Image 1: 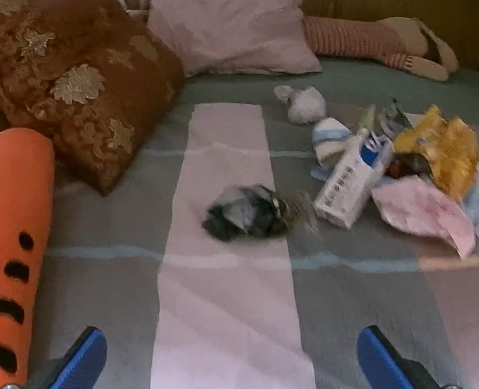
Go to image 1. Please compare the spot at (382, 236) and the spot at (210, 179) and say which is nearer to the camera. The closer one is the spot at (382, 236).
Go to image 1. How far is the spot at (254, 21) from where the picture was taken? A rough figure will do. I'd estimate 77 cm.
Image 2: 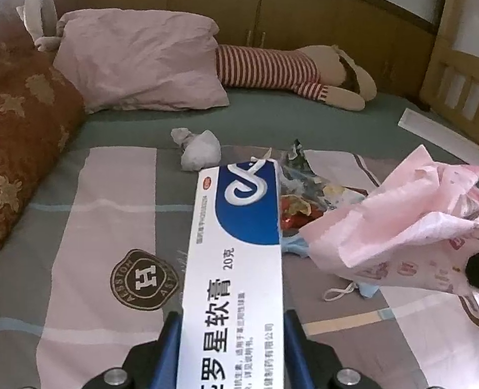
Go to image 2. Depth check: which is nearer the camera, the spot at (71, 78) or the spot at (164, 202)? The closer one is the spot at (164, 202).
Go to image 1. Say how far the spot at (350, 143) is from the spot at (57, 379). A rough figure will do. Straight line: 41 cm.
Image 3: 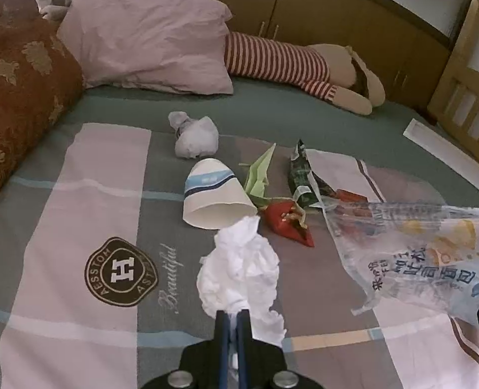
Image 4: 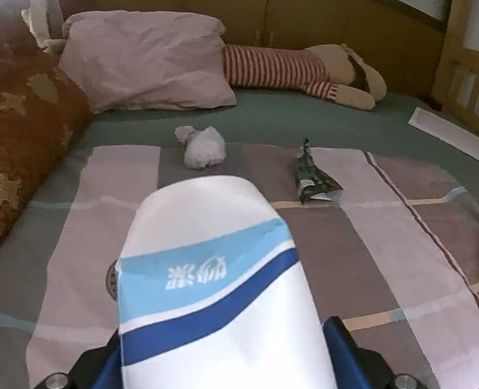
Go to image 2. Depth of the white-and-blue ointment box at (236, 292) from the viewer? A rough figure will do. Roughly 11 cm from the viewpoint.
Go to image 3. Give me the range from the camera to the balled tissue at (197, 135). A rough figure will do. Depth: 45 cm.
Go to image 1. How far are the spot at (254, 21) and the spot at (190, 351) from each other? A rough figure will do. My estimate is 83 cm.
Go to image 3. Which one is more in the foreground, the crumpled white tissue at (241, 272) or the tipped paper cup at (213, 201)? The crumpled white tissue is nearer the lens.
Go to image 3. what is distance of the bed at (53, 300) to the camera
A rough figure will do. It's about 24 cm away.
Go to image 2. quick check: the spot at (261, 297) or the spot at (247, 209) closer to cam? The spot at (261, 297).
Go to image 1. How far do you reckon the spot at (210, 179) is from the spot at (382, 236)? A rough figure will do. 23 cm or so.
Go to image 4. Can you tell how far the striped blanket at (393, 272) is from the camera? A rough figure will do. I'd say 36 cm.
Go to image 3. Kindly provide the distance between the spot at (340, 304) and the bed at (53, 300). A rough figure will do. That's roughly 31 cm.
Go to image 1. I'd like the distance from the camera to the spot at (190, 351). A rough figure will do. It's 22 cm away.
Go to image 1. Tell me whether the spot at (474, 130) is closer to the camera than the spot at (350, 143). No
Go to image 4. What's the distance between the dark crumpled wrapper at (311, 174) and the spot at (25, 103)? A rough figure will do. Roughly 46 cm in a straight line.
